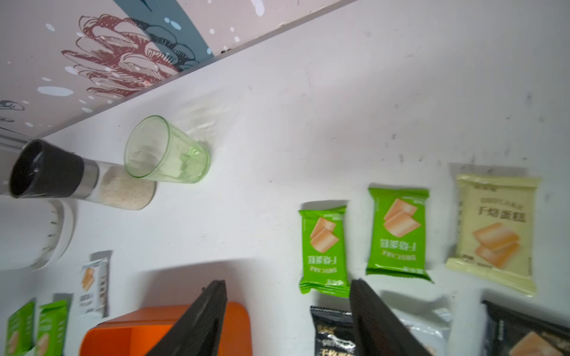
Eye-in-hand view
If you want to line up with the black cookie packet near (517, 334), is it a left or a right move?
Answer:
right
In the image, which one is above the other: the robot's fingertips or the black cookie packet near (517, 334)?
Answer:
the robot's fingertips
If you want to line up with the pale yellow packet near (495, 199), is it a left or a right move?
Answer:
right
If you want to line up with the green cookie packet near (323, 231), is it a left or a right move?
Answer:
right
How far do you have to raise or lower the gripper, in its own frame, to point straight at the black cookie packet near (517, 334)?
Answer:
0.074 meters down
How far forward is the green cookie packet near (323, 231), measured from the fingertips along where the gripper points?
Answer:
0.100 meters
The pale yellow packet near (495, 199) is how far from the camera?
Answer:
0.167 meters
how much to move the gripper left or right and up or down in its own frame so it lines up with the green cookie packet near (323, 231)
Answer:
0.039 meters right and 0.053 meters down
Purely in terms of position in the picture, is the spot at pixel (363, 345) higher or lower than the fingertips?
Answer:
lower
